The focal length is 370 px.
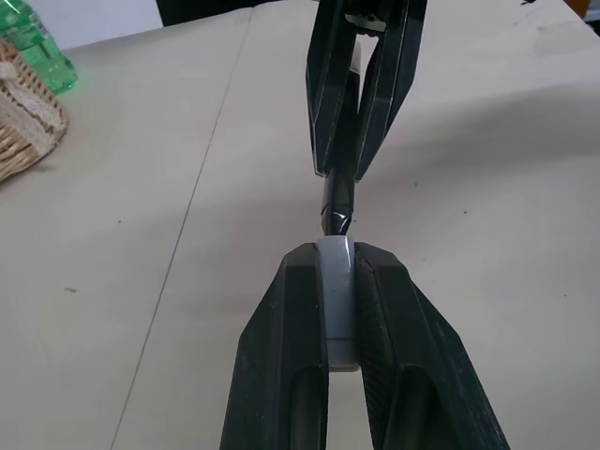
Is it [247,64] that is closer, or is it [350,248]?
[350,248]

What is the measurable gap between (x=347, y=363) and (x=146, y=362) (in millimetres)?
204

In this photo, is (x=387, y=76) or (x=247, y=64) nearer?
(x=387, y=76)

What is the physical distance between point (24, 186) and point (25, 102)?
94mm

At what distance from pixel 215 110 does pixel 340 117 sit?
0.33 metres

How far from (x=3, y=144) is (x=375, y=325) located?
1.599 ft

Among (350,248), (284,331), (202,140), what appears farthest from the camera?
(202,140)

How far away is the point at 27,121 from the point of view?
406 mm

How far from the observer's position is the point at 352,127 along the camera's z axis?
0.13 meters

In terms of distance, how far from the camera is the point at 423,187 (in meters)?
0.27

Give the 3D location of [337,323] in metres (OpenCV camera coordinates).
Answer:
(0.008, 0.022, 0.082)

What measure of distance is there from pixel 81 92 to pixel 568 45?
62.0cm

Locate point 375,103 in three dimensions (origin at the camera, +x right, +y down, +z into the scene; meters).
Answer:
(0.024, -0.040, 0.120)

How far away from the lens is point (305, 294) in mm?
71

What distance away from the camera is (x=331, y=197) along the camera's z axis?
115 millimetres

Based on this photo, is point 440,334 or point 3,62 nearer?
point 440,334

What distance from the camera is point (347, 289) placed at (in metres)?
0.09

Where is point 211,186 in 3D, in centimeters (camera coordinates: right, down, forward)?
(-8.1, -3.6, 33.5)

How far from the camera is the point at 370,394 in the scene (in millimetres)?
72

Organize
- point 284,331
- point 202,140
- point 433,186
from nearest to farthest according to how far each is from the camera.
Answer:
point 284,331 → point 433,186 → point 202,140

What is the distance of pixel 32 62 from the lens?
1.694 feet

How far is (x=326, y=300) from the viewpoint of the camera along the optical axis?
8.4cm
